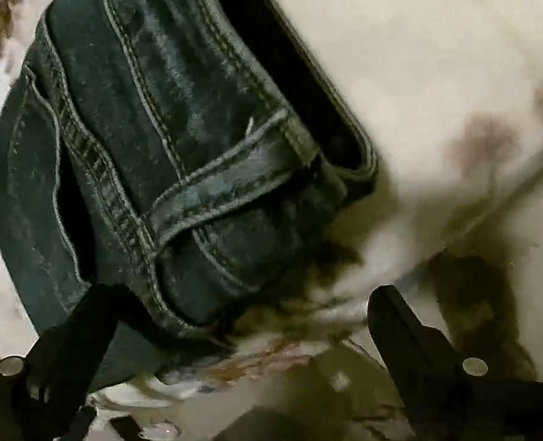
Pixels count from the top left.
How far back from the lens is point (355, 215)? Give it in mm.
159
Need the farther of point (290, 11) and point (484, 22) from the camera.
point (290, 11)
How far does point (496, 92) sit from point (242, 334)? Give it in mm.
186
